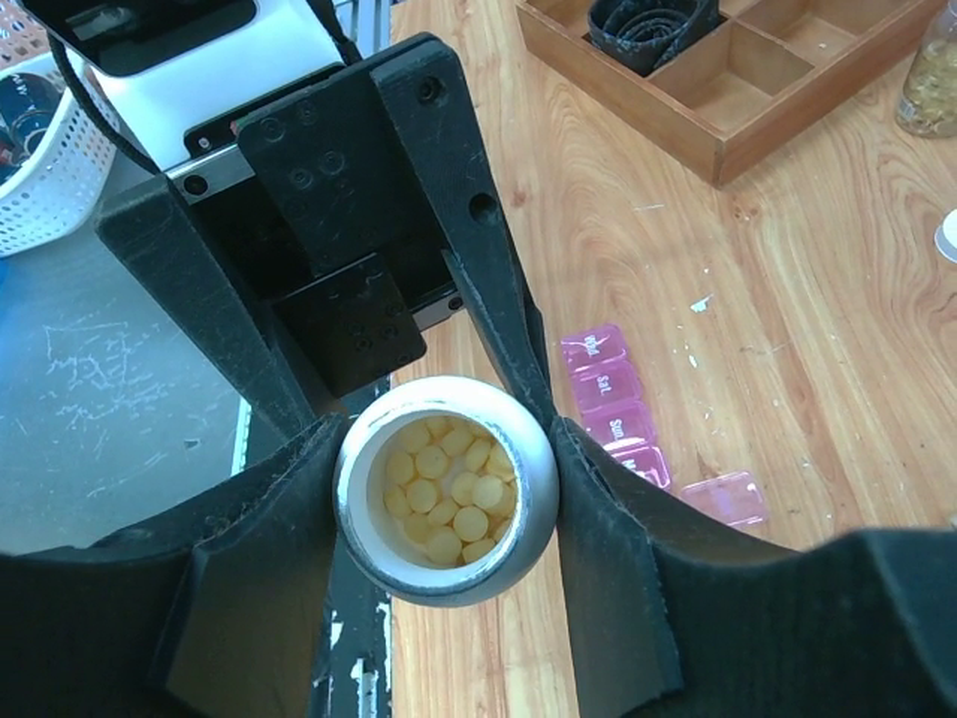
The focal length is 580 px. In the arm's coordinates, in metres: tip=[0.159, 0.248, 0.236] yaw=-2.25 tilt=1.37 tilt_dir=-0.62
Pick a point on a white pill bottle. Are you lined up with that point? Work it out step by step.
White pill bottle: pixel (397, 564)
Going straight down, the gripper lands at: (448, 431)
Offset right in the picture ~ -0.007 m
Offset up in the picture ~ -0.035 m
Picture right, in the arm's axes = (cos(yaw), sin(yaw)) = (cos(-2.25), sin(-2.25)) = (-0.628, -0.778)
Picture up, in the arm's axes = (-sin(yaw), cos(yaw)) = (0.778, -0.628)
Move = offset right * picture right + offset up * picture up = -0.007 * (-0.628, -0.778) + (-0.035) * (0.778, -0.628) = (-0.023, 0.027) m
Target = tip + move = (0.159, 0.248) + (-0.023, 0.027) = (0.136, 0.275) m
Distance to move = sqrt((-0.023)**2 + 0.027**2) = 0.035 m
Lined up (within 0.02 m)? 0.035 >= 0.02, so no
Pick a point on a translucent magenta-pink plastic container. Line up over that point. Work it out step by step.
Translucent magenta-pink plastic container: pixel (600, 344)
Going straight down, the gripper lands at: (448, 431)
Offset right in the picture ~ 0.035 m
Offset up in the picture ~ 0.130 m
Picture right, in the arm's axes = (cos(yaw), sin(yaw)) = (cos(-2.25), sin(-2.25)) = (-0.628, -0.778)
Picture up, in the arm's axes = (-sin(yaw), cos(yaw)) = (0.778, -0.628)
Move = offset right * picture right + offset up * picture up = 0.035 * (-0.628, -0.778) + 0.130 * (0.778, -0.628) = (0.079, -0.109) m
Target = tip + move = (0.159, 0.248) + (0.079, -0.109) = (0.238, 0.139) m
Distance to move = sqrt(0.079**2 + (-0.109)**2) = 0.135 m
Lined up before the move (within 0.02 m)? 0.135 >= 0.02, so no
